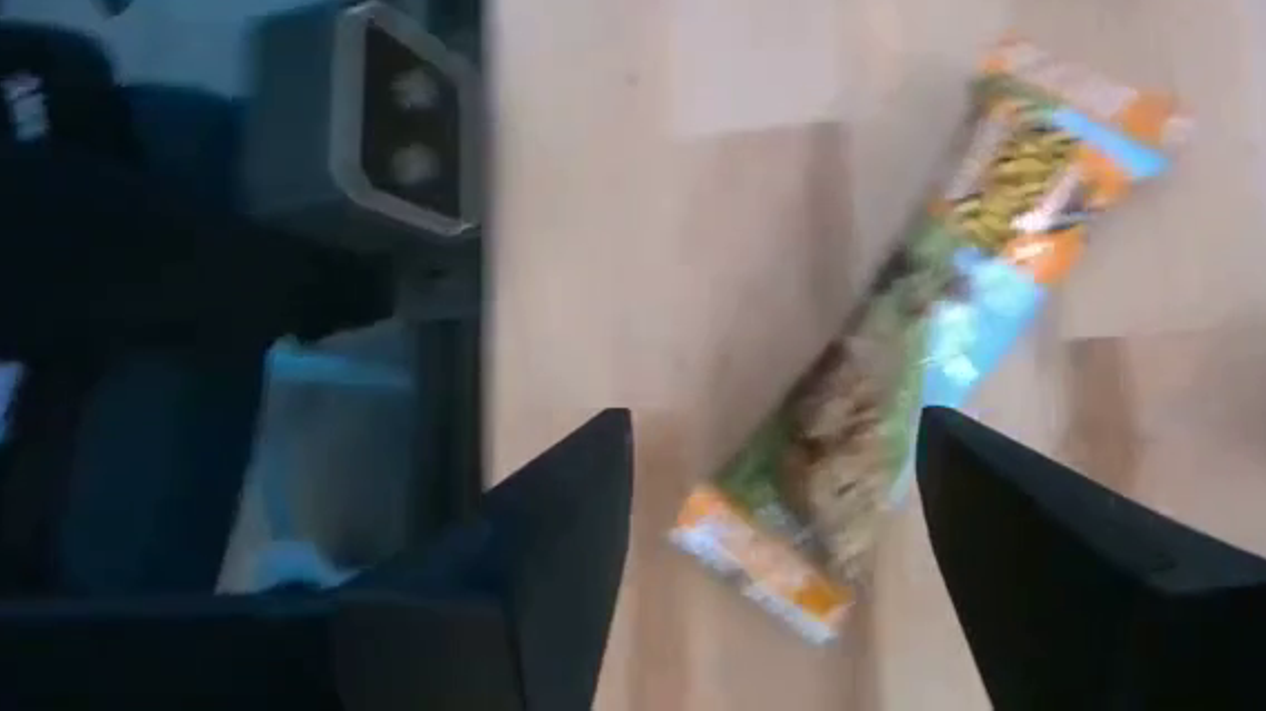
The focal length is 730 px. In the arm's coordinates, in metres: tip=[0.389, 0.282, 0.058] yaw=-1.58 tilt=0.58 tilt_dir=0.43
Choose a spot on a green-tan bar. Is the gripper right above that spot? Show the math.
Green-tan bar: at (874, 433)
Going straight down, the gripper lands at: (821, 432)
Gap right in the image ≈ 0.011 m
Gap up in the image ≈ 0.000 m
Image right, in the arm's axes = (cos(yaw), sin(yaw)) = (cos(-1.58), sin(-1.58)) = (-0.009, -1.000)
Image up, in the arm's axes = (-sin(yaw), cos(yaw)) = (1.000, -0.009)
Move = gap right * image right + gap up * image up = 0.011 * (-0.009, -1.000) + 0.000 * (1.000, -0.009) = (0.000, -0.011) m
Target = tip + move = (0.389, 0.282) + (0.000, -0.011) = (0.389, 0.271) m
Length of the move = sqrt(0.000^2 + (-0.011)^2) = 0.011 m
Lined up (within 0.02 m)? 0.011 < 0.02, so yes
